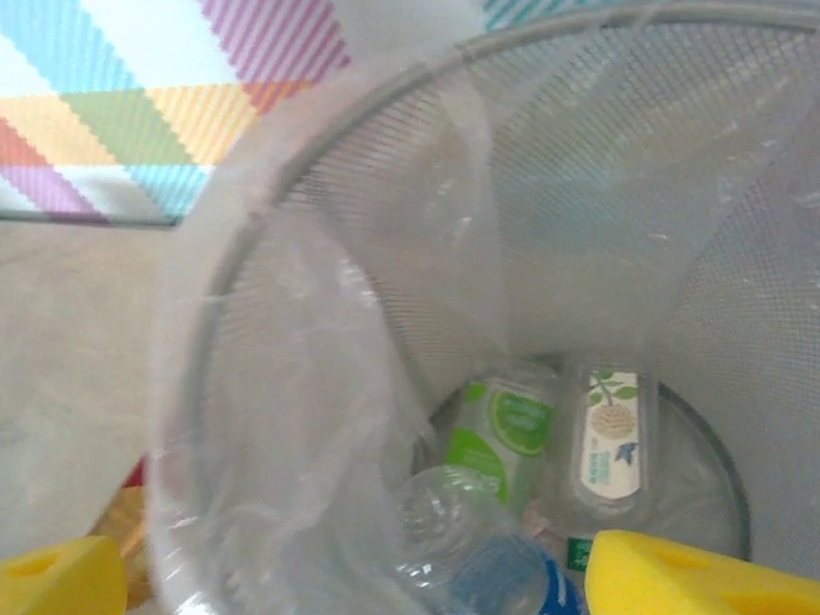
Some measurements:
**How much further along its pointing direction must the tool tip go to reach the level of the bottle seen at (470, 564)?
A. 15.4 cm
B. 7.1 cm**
A

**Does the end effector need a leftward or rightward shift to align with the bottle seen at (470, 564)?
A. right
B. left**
A

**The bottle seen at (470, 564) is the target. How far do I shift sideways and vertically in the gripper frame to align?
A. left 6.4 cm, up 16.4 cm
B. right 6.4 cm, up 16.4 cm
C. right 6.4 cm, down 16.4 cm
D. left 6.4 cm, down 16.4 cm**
C

